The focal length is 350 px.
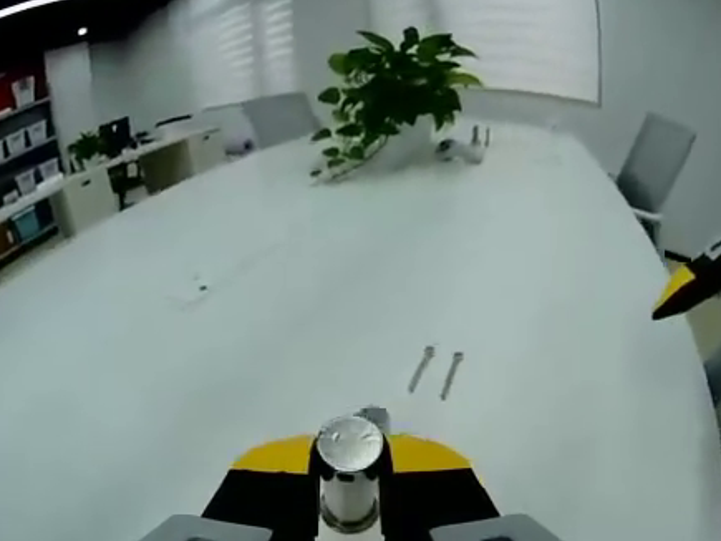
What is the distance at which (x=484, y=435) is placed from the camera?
218mm

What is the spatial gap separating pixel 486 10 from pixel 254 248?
7.807ft

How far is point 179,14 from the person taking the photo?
9.758ft

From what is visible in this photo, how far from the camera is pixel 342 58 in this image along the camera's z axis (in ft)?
2.542

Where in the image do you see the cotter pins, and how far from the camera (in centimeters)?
(450, 375), 27.1 centimeters

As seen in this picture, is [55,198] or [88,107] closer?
[55,198]

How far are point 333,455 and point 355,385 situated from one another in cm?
18.0

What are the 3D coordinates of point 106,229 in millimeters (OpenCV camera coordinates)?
(-601, -103, 673)

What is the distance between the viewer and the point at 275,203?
26.41 inches

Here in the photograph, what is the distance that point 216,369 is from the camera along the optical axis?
29.0cm

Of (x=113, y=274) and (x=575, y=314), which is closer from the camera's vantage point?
(x=575, y=314)

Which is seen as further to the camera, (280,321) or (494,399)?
(280,321)

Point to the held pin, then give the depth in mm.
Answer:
[352,472], 90 mm

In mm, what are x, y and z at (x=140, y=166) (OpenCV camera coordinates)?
(-2420, -1179, 3211)

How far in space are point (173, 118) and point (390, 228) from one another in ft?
12.204

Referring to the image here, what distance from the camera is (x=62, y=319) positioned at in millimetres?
365

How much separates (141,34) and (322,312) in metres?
5.521

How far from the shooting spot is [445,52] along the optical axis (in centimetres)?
74.3

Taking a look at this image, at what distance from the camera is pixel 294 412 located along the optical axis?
0.817 feet
